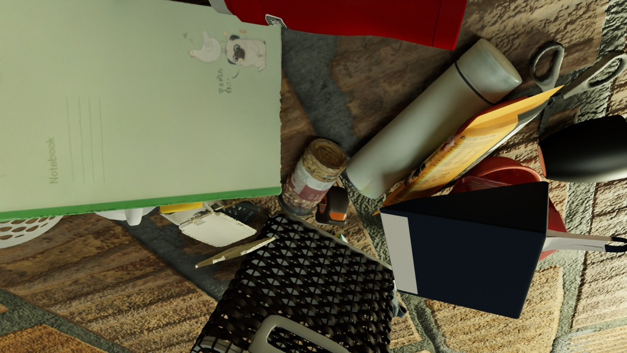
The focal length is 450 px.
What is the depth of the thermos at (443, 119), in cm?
54.5
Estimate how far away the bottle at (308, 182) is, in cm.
60.2
